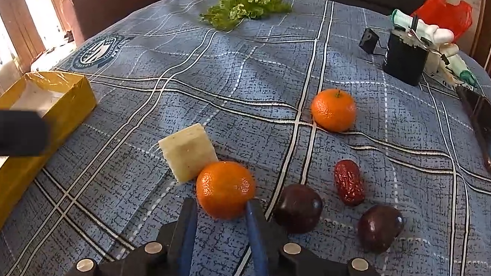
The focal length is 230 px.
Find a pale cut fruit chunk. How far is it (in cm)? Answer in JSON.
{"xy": [188, 151], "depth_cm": 14.0}
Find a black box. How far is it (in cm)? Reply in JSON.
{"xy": [406, 59], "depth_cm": 18.1}
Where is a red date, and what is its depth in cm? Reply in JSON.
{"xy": [349, 182], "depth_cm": 12.1}
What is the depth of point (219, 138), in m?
0.18
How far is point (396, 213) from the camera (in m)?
0.10
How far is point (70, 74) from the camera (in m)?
0.23
